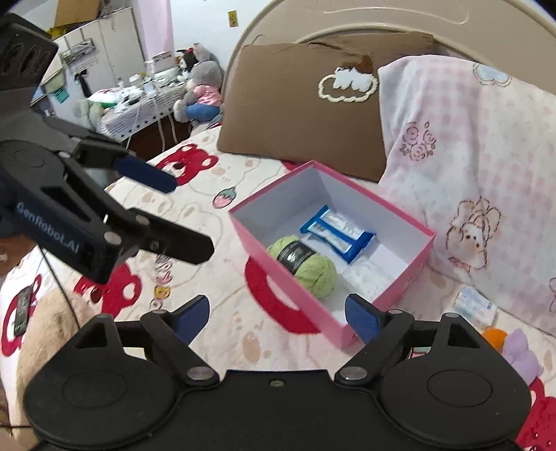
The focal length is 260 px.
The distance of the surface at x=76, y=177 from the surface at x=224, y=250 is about 0.444 meters.
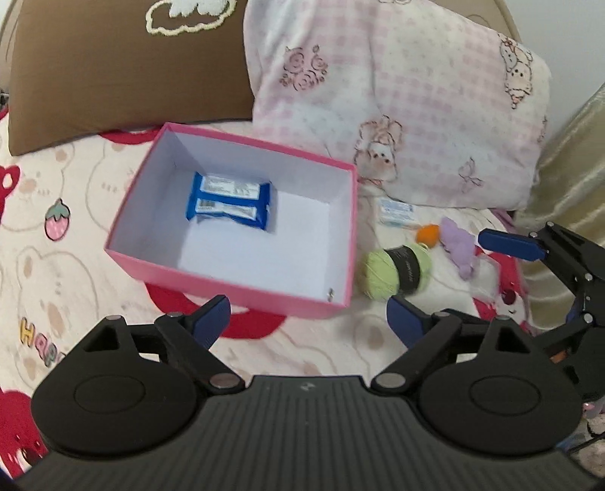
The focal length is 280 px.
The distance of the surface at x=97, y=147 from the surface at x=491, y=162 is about 0.774 meters.
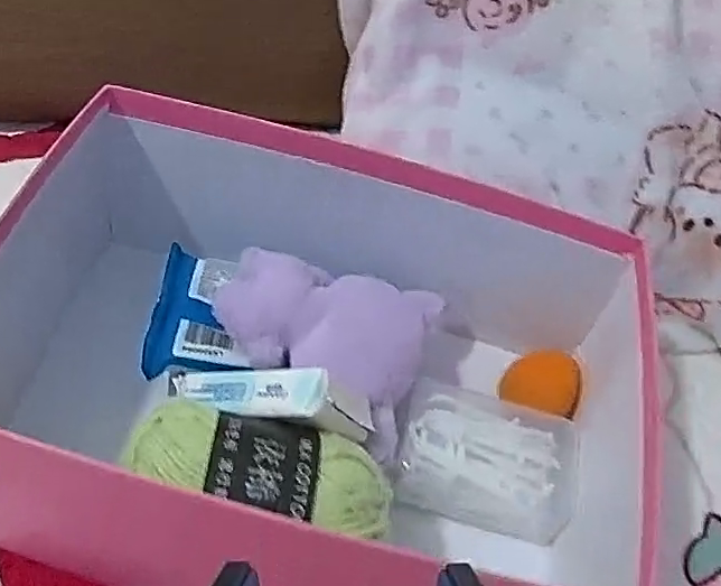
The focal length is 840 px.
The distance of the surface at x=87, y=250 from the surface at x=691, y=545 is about 0.364 meters.
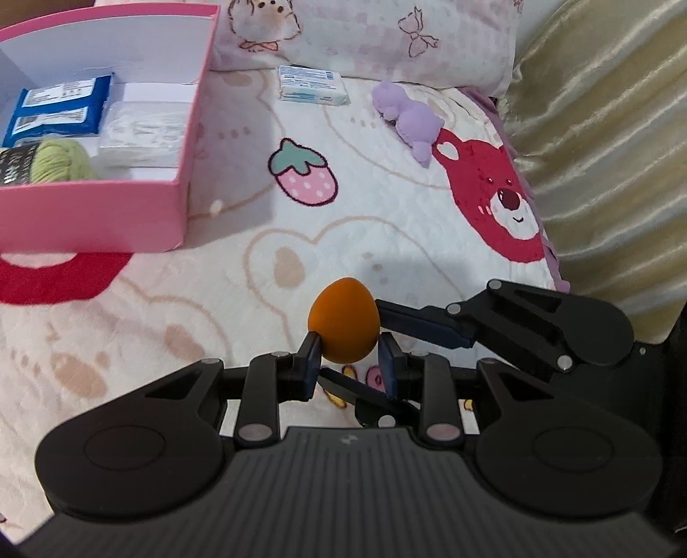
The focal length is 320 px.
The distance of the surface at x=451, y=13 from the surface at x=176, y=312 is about 0.499 meters.
